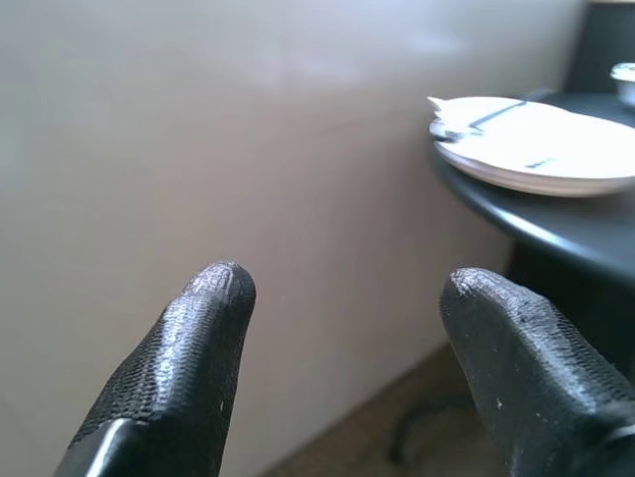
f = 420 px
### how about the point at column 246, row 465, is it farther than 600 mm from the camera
Yes.

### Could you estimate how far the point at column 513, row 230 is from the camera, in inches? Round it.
14

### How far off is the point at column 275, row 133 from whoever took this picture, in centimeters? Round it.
48

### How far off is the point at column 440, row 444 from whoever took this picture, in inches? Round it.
34

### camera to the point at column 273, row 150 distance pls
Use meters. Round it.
0.49

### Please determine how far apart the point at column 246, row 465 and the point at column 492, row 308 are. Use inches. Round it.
33

